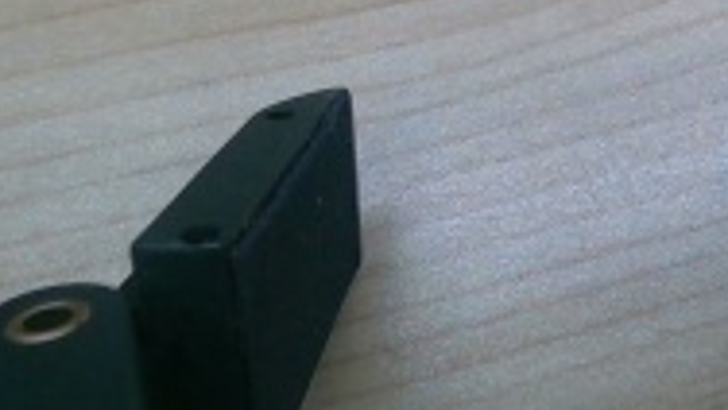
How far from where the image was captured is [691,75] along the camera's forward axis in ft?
0.370

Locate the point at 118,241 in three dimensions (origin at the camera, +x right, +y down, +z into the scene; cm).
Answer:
(-3.0, 0.4, 11.7)

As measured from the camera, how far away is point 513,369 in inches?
4.01

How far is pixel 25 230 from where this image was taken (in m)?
0.120

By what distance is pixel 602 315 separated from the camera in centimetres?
10.2

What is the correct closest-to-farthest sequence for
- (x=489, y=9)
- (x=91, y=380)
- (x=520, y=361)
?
(x=91, y=380) < (x=520, y=361) < (x=489, y=9)

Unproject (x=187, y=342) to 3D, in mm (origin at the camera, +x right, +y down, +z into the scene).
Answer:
(-13, 10, 70)

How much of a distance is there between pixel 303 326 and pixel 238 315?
1.3cm

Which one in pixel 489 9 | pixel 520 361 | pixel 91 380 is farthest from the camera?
pixel 489 9

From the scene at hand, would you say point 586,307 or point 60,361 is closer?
point 60,361

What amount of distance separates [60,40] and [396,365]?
0.070 meters

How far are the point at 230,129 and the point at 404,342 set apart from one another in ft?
0.127

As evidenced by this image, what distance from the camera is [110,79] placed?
0.127 m

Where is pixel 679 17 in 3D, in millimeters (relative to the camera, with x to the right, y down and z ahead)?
(46, -28, 117)

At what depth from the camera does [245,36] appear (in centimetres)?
12.7

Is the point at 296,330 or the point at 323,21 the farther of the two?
the point at 323,21

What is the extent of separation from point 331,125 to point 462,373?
0.036 metres

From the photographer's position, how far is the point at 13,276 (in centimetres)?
11.7

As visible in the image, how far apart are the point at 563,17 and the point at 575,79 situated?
0.036ft

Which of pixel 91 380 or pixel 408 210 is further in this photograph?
pixel 408 210

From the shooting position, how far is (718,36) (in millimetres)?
115

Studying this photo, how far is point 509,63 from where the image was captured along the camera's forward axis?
118mm

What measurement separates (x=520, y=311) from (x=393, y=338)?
0.016 meters
